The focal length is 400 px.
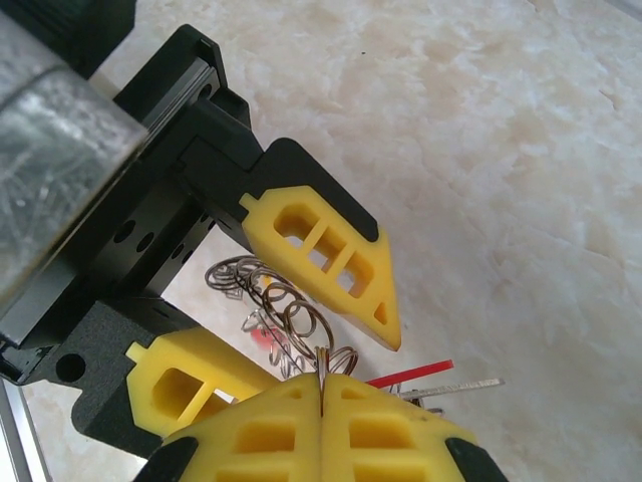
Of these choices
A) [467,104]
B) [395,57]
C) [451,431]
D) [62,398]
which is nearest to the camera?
[451,431]

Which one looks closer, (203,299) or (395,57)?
(203,299)

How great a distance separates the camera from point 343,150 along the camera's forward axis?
385 mm

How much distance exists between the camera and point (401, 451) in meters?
0.061

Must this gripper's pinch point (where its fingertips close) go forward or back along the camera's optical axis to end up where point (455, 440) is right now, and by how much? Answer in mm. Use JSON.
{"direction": "back", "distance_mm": 31}

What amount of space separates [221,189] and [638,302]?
348 millimetres

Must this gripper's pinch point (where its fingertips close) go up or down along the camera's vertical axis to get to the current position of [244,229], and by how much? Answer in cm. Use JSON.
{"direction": "up", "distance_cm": 3.9}

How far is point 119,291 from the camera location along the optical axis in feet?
0.373

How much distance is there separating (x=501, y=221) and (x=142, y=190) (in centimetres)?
31.8

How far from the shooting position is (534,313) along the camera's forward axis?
1.008 ft

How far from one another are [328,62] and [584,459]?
0.424 metres

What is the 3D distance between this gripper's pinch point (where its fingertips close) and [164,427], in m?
0.039

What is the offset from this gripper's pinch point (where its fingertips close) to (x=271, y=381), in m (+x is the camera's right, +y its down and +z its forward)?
(-0.016, 0.007, 0.029)

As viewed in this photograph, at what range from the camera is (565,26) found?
437mm

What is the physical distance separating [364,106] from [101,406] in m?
0.376

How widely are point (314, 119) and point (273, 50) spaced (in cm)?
11.7

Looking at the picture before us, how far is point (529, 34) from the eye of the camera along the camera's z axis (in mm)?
435

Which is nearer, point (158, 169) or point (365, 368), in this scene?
point (158, 169)

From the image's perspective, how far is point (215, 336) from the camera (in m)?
0.138

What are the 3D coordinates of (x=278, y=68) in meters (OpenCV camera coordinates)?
(-0.048, -0.196, 0.438)

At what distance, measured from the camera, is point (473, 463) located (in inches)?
2.25

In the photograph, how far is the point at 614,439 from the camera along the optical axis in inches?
10.56

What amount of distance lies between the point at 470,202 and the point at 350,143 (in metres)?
0.127

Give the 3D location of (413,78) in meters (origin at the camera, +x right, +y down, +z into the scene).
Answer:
(0.099, -0.177, 0.419)

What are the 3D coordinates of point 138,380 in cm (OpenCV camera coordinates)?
(-4.3, 3.2, 9.3)

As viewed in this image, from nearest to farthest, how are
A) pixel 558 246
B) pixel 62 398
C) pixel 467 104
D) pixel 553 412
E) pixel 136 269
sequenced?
pixel 136 269
pixel 553 412
pixel 62 398
pixel 558 246
pixel 467 104

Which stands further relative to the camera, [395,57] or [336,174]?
[395,57]
